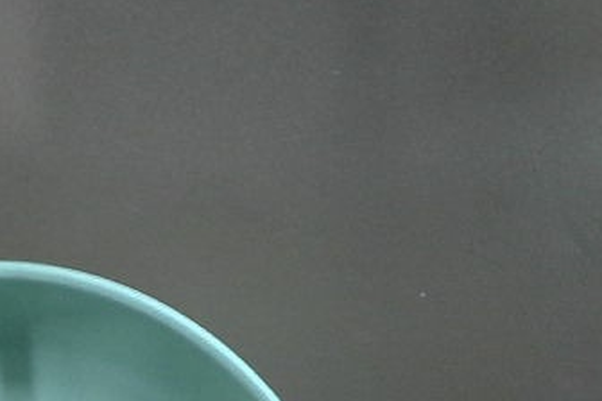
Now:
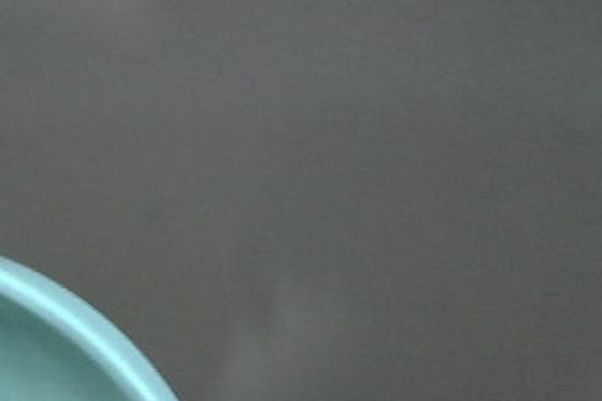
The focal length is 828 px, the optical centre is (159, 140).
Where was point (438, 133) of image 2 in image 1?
[118, 206]
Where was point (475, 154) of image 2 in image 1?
[155, 230]
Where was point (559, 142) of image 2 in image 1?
[237, 221]
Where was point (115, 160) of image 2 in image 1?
out of view
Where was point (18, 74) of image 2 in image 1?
out of view
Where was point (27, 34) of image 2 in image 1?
out of view
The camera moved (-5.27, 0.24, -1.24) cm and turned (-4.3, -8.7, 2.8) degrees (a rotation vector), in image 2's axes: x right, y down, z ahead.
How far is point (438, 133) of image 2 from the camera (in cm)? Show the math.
Same point in image 1: (118, 206)
Lens distortion: small
Corrected for the turn = (118, 206) rotated by (4.3, 8.7, -2.8) degrees = (246, 143)
Shift in x = 246 - 438 = -192 px
Pixels from centre = 246 - 159 = 87 px
Depth = (focal length * move right - pixels from centre * move ahead) / shift = (828 * (-5.27) - 87 * (-1.24)) / (-192) = (-4363.56 - (-107.88)) / (-192) = -4255.68 / (-192) = 22.2 cm
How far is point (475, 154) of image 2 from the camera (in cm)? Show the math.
Same point in image 1: (155, 230)
Lens distortion: small
Corrected for the turn = (155, 230) rotated by (4.3, 8.7, -2.8) degrees = (284, 165)
Shift in x = 284 - 475 = -191 px
Pixels from centre = 284 - 159 = 125 px
Depth = (focal length * move right - pixels from centre * move ahead) / shift = (828 * (-5.27) - 125 * (-1.24)) / (-191) = (-4363.56 - (-155)) / (-191) = -4208.56 / (-191) = 22.0 cm
